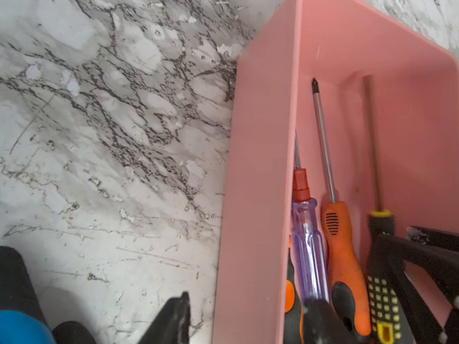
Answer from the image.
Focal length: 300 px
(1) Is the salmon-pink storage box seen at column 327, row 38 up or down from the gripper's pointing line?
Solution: up
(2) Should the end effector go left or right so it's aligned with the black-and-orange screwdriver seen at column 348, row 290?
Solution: right
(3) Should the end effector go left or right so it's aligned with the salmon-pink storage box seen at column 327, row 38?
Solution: right
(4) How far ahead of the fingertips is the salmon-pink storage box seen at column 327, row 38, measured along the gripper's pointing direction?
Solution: approx. 5.5 inches
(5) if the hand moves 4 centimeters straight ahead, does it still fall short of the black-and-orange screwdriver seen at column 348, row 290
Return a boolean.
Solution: true
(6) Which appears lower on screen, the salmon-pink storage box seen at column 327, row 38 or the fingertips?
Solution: the fingertips
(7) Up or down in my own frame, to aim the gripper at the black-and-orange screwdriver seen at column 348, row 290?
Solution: down
